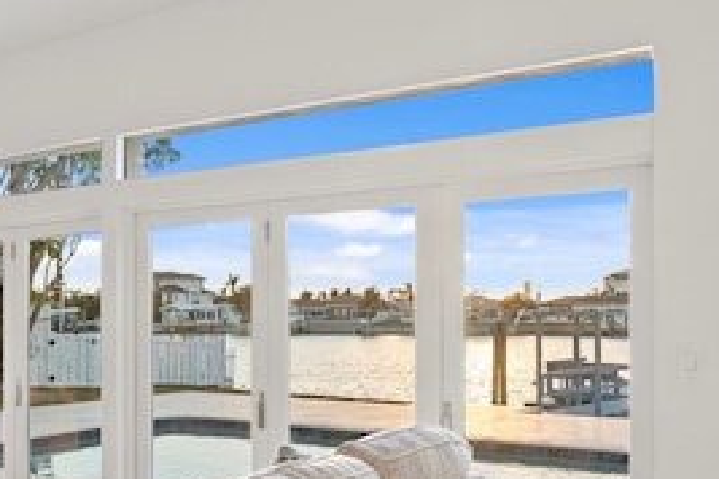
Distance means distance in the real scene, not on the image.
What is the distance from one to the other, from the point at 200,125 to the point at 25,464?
2.42m

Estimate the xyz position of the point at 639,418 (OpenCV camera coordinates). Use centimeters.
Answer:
(106, 70, 366)

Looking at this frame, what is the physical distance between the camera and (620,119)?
3.67 m

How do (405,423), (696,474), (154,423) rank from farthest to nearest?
(154,423) > (405,423) > (696,474)

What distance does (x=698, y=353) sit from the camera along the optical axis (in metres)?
3.47

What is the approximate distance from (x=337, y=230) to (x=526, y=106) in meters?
1.01

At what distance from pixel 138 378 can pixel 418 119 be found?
6.77 ft

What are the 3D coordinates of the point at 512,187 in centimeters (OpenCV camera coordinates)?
(61, -21, 393)

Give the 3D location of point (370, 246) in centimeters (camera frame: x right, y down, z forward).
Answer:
(3, 4, 424)

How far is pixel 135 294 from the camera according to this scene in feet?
15.9

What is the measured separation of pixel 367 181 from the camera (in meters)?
4.17

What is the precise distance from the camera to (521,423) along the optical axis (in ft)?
12.8

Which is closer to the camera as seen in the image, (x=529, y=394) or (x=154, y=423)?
(x=529, y=394)

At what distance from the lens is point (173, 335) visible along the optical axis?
4764 mm

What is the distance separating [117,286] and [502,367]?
7.01 ft

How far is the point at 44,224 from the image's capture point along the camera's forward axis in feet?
17.2

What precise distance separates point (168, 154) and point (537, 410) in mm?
2317

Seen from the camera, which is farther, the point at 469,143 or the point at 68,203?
the point at 68,203

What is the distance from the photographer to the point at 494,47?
3.88 metres

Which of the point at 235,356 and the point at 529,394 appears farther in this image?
the point at 235,356

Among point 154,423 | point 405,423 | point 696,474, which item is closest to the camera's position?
point 696,474

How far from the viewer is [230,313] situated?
4628 mm

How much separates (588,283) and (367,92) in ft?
4.12
